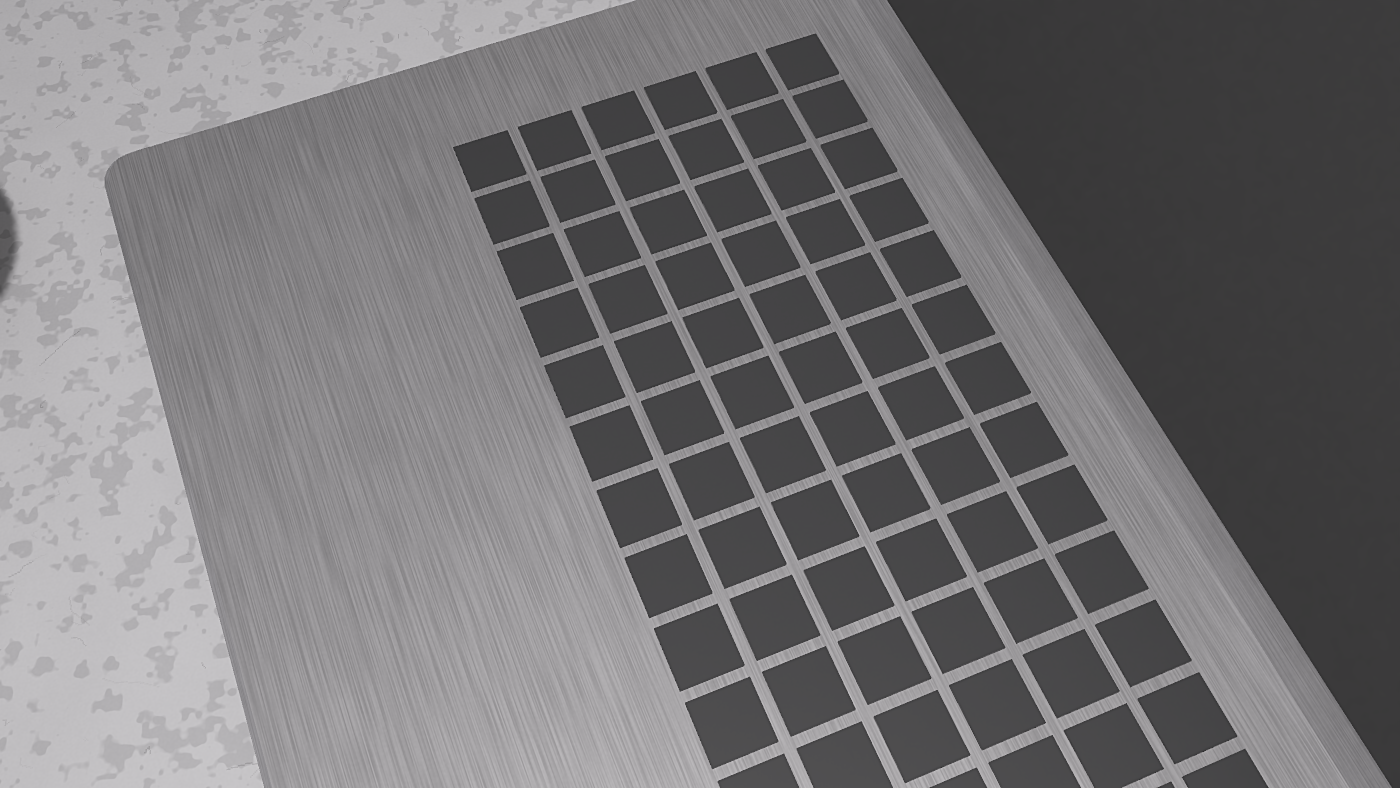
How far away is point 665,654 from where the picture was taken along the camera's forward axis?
332mm

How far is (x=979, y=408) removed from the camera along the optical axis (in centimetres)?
36.3

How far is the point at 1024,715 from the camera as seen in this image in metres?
0.325

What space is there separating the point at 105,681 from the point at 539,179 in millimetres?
169

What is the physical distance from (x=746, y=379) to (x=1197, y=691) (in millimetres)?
129

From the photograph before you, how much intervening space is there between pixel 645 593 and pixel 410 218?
0.127m

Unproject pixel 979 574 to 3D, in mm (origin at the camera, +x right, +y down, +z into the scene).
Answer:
(66, 43, 342)

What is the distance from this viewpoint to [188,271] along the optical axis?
0.384 m

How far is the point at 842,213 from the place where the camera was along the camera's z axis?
392 millimetres

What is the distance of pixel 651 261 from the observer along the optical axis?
1.265 feet

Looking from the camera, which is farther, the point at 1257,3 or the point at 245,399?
the point at 245,399

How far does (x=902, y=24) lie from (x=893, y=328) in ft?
0.324

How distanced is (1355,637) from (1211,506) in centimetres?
4.4

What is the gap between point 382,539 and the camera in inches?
13.64

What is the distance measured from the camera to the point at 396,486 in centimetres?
35.3

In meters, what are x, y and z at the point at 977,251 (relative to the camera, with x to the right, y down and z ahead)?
(0.074, -0.038, 0.388)

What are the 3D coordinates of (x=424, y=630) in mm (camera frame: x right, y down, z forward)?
(-64, 55, 335)

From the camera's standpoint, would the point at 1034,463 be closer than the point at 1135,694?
No

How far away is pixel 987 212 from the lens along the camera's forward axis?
0.394m

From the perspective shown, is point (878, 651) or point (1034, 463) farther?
point (1034, 463)

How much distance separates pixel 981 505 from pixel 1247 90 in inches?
4.43
